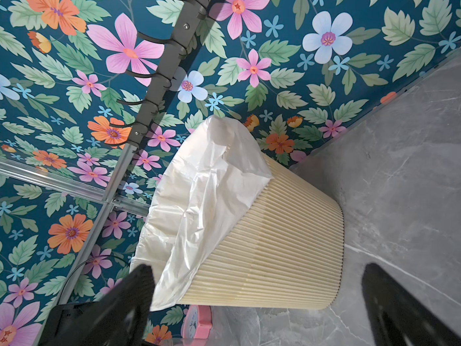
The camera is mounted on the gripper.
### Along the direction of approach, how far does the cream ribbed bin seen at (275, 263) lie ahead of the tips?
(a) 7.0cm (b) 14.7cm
b

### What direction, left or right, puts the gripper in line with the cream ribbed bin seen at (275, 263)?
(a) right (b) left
a

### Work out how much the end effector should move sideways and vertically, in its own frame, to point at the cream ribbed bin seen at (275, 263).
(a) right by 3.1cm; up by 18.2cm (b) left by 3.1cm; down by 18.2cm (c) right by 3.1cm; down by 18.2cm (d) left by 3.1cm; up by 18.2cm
c

